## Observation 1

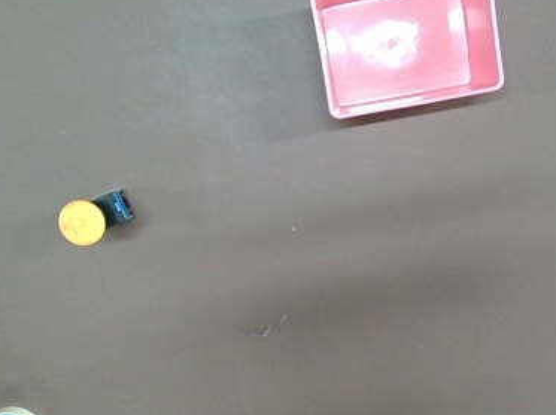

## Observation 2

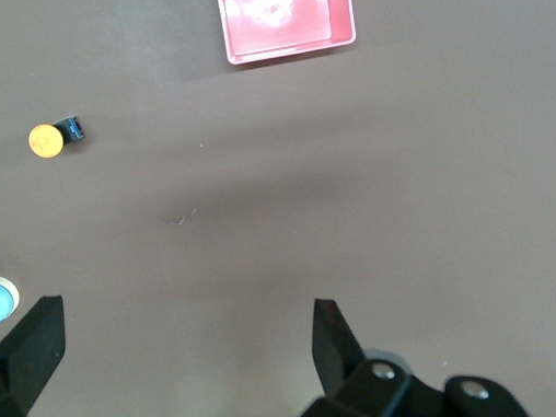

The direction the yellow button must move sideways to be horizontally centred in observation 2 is right.
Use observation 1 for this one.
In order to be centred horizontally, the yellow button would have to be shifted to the right.
